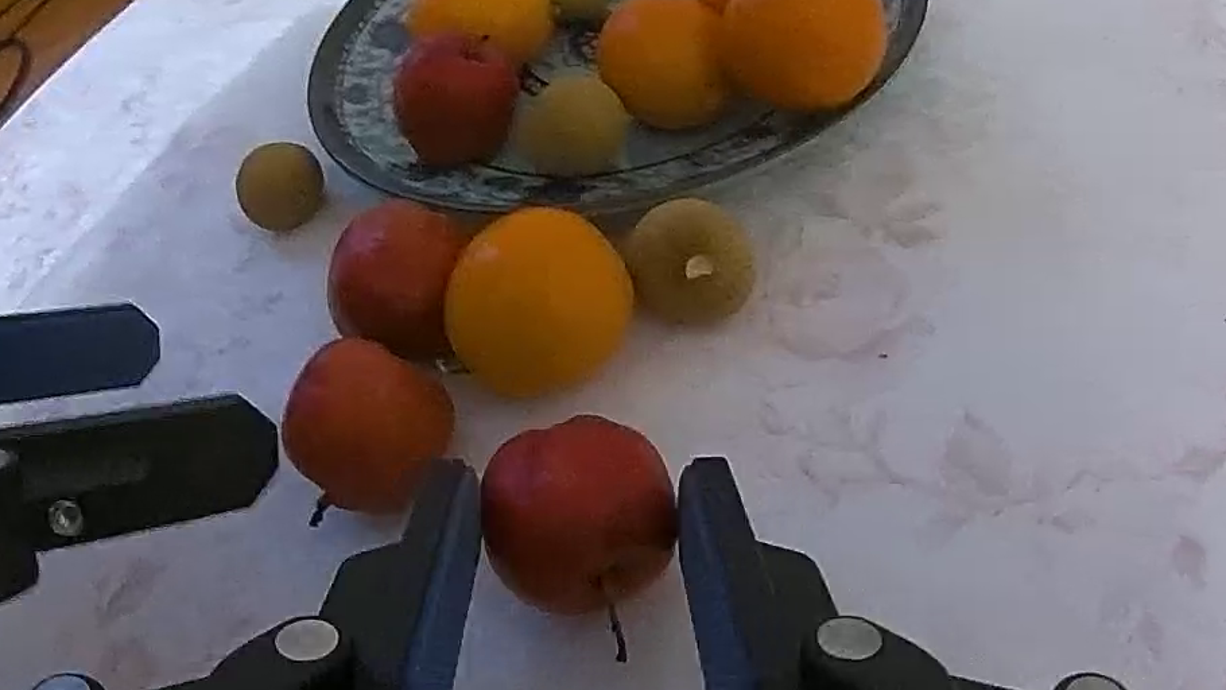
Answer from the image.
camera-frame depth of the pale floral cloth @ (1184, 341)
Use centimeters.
around 13 cm
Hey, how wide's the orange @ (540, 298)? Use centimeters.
around 3 cm
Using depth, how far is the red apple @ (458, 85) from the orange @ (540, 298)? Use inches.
around 3 in
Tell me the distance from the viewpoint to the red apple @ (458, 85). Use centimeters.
around 19 cm
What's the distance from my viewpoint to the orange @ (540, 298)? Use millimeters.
around 147 mm
